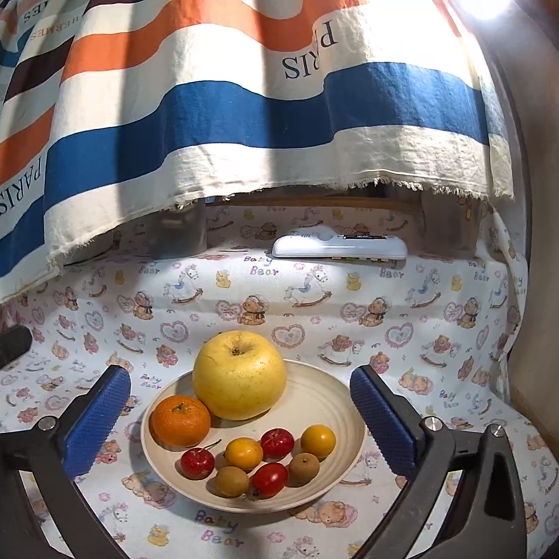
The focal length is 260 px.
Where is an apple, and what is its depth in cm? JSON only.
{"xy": [240, 371], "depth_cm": 20.7}
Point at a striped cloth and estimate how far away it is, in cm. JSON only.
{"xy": [96, 115], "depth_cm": 19.5}
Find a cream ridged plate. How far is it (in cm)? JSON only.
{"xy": [314, 397], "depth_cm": 25.4}
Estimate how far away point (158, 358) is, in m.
0.33
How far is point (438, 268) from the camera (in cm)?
22.8
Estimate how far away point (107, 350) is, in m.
0.34
